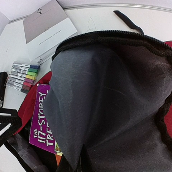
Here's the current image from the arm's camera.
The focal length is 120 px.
Roughly how far is point x=83, y=155 from point x=145, y=12 in the actual scene?
[1] 457 millimeters
[2] 773 millimeters
1
Report the depth value at point x=83, y=155.
[1] 115 millimeters
[2] 177 millimeters
[3] 74 millimeters
3
What is the distance between the camera and point x=127, y=66?
[1] 308 millimeters
[2] 167 millimeters
2
